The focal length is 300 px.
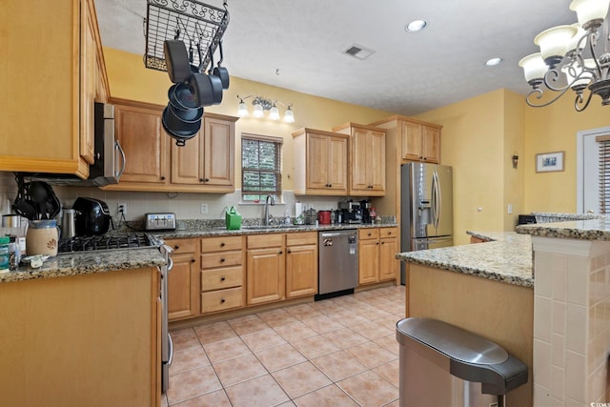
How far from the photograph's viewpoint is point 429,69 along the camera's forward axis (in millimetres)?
3508

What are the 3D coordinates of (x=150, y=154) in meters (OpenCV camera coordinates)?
(-1.52, -0.48, 2.93)

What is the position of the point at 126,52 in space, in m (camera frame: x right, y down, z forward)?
(-1.86, -1.57, 3.12)

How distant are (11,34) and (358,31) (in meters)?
2.48

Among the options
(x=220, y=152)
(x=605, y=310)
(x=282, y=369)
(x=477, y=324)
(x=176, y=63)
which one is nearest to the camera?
(x=605, y=310)

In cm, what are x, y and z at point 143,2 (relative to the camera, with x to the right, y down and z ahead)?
(-126, -157, 233)

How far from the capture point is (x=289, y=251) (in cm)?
337

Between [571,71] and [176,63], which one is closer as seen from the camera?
[176,63]

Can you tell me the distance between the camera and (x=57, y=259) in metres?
1.46

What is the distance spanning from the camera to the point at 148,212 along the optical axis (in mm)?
3164

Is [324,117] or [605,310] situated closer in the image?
[605,310]

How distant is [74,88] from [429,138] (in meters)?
4.40

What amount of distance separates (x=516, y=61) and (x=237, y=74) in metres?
3.19

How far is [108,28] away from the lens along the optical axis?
270 centimetres

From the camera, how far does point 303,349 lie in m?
2.44

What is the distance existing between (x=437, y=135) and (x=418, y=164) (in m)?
0.83

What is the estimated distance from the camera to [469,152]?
4.41 meters

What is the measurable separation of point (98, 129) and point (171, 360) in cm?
166

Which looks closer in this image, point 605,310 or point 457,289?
point 605,310

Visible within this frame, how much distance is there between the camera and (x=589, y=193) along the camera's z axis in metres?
3.75

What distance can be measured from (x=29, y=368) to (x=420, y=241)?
4031 millimetres

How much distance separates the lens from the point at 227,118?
130 inches

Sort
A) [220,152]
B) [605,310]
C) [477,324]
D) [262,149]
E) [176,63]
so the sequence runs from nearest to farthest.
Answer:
[605,310], [477,324], [176,63], [220,152], [262,149]
